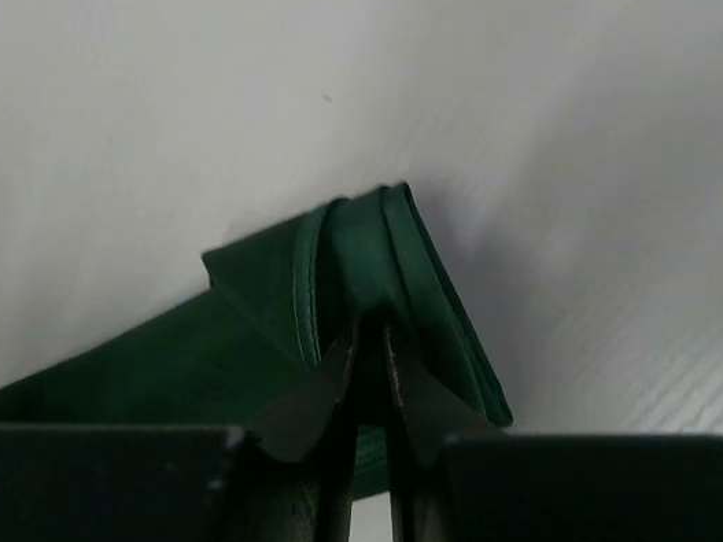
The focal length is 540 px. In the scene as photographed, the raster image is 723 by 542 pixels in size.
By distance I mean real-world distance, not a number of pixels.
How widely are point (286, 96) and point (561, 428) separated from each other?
140mm

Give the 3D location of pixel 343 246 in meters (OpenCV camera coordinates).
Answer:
(-0.005, -0.007, 0.156)

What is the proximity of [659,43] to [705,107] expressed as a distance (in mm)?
21

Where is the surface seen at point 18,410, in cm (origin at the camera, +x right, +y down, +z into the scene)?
(-15.0, 6.1, 23.7)

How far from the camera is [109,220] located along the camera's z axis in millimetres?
224

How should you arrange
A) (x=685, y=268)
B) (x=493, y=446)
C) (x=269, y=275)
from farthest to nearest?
1. (x=269, y=275)
2. (x=685, y=268)
3. (x=493, y=446)

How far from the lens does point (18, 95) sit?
0.789 ft

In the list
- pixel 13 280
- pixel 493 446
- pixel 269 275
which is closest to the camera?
pixel 493 446

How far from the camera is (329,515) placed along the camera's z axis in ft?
0.25

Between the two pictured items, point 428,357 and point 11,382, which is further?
point 11,382

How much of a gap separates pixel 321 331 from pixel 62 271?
14.2 centimetres

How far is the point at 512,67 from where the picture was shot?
0.16m

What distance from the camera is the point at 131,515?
0.03 meters

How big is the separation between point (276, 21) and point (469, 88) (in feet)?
0.24

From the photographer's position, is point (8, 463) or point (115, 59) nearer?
point (8, 463)

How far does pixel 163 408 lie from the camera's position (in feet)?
0.68

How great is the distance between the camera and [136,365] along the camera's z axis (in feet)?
0.70

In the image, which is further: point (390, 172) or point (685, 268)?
point (390, 172)

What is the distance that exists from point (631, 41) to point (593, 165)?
34 millimetres

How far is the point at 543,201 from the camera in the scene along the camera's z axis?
0.508ft

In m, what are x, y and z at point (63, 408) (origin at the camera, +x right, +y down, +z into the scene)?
(-0.126, 0.058, 0.229)

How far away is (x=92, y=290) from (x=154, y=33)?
10.7 centimetres

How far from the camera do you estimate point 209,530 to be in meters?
0.03
